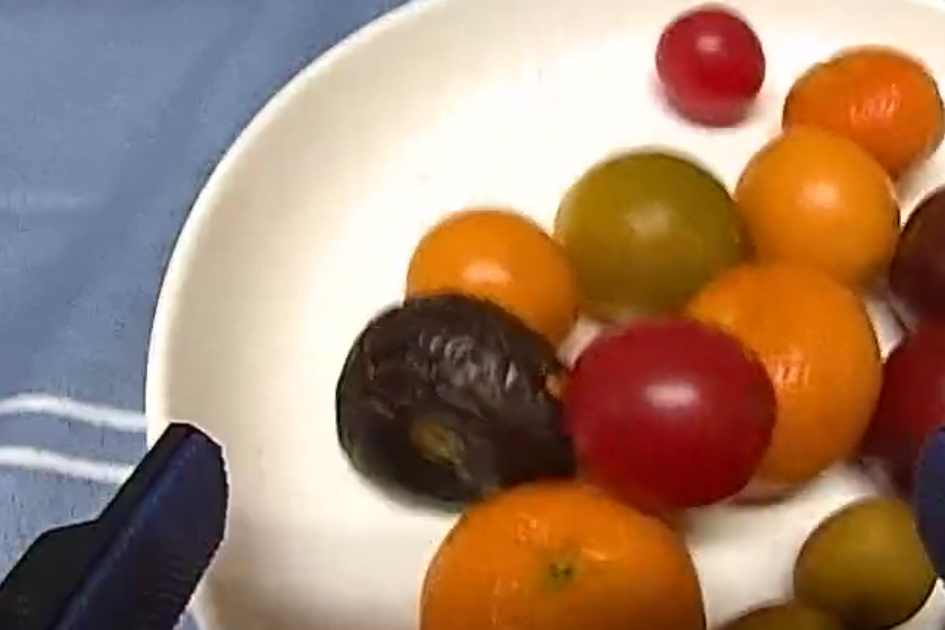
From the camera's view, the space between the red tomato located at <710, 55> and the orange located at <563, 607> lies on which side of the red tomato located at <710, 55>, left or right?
Left
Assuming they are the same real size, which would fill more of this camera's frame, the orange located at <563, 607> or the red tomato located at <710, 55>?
The orange
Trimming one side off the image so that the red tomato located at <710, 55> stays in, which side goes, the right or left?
Left
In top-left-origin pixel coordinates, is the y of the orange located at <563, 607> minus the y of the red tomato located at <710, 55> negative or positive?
Positive
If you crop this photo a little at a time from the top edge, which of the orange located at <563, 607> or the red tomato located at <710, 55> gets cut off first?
The red tomato
